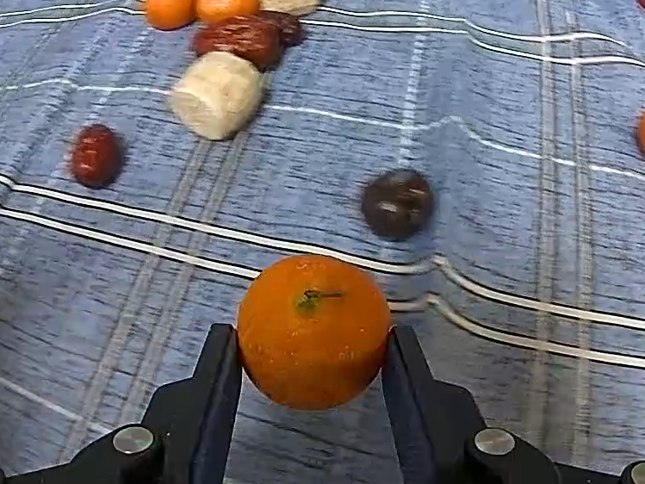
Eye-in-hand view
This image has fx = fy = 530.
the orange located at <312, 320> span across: 1.3 in
